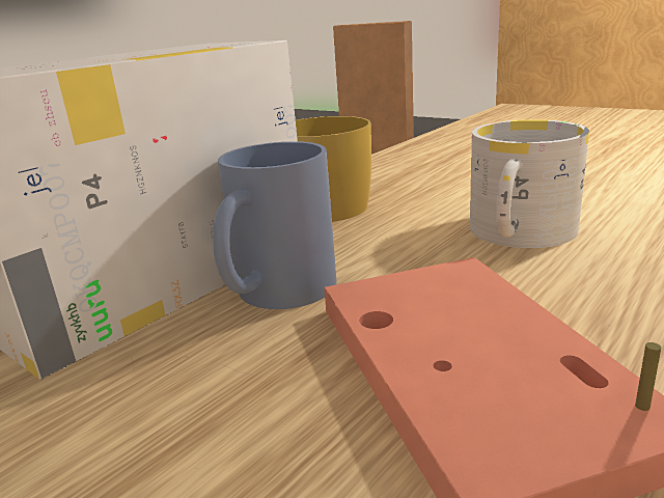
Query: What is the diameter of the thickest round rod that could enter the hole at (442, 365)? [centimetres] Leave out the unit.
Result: 1
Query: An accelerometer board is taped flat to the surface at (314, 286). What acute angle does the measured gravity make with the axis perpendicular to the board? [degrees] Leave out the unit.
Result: 90
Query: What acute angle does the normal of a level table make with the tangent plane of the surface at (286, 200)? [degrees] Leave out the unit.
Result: 0
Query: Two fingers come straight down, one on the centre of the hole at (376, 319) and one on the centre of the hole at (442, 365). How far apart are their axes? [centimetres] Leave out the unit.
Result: 6
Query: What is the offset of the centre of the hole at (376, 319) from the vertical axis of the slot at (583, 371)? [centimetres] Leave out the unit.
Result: 11
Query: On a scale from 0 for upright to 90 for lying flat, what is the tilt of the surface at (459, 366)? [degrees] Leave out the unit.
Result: 90
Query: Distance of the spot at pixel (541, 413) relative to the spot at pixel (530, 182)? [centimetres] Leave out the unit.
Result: 23
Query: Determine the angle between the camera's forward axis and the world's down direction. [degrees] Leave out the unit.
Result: 67
